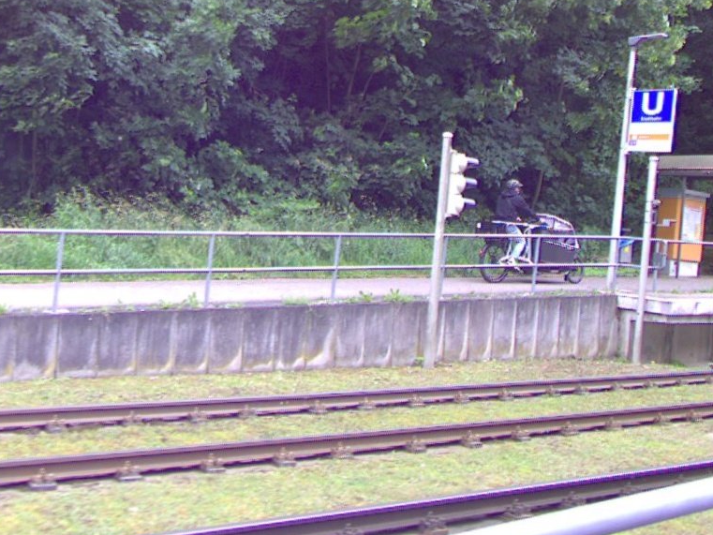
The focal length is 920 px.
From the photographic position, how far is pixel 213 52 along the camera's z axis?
1598cm

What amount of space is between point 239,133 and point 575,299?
25.6 ft

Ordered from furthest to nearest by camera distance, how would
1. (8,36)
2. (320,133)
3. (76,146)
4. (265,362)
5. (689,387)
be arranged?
1. (320,133)
2. (76,146)
3. (8,36)
4. (689,387)
5. (265,362)

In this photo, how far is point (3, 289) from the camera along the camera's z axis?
10636 mm

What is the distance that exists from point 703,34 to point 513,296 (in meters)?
15.4

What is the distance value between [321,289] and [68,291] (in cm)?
356

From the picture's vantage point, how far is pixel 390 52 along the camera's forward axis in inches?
735

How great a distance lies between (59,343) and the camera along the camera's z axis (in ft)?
32.3

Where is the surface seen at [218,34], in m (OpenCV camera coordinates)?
(-2.29, -3.77, 15.19)

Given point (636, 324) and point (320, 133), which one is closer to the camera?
point (636, 324)

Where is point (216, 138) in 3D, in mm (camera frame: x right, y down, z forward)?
(-2730, -2435, 17843)

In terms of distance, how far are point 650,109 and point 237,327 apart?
8778 mm

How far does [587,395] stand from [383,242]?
6.43 metres

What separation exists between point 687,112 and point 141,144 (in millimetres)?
17902

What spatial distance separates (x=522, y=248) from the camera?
17.4 metres

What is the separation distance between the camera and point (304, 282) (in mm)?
13532

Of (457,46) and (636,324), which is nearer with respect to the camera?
(636,324)

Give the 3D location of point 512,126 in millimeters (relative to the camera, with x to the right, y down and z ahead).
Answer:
(3426, -3117, 21862)

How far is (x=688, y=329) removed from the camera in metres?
17.6

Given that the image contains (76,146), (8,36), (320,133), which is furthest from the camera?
(320,133)

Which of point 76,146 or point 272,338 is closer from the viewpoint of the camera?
point 272,338

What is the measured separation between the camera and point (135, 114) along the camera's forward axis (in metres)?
15.7

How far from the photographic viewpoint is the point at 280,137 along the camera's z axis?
18.3 metres
